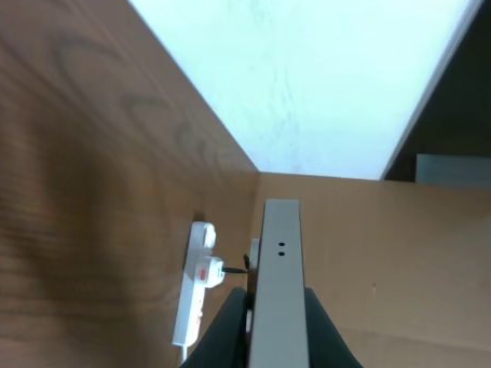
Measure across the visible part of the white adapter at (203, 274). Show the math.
Real size ≈ 20.6 cm
Edges: (192, 344), (212, 224)
Size in the image = √((212 − 192)² + (344 − 224)²) = 122 px
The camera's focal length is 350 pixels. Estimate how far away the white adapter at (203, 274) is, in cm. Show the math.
Depth = focal length × real size / size in the image = 350 × 20.6 / 122 = 59.1 cm
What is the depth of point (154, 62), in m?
0.453
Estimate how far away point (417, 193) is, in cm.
96.1
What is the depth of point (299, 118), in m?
0.643
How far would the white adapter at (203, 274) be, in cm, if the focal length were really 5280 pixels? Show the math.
Depth = focal length × real size / size in the image = 5280 × 20.6 / 122 = 891.5 cm
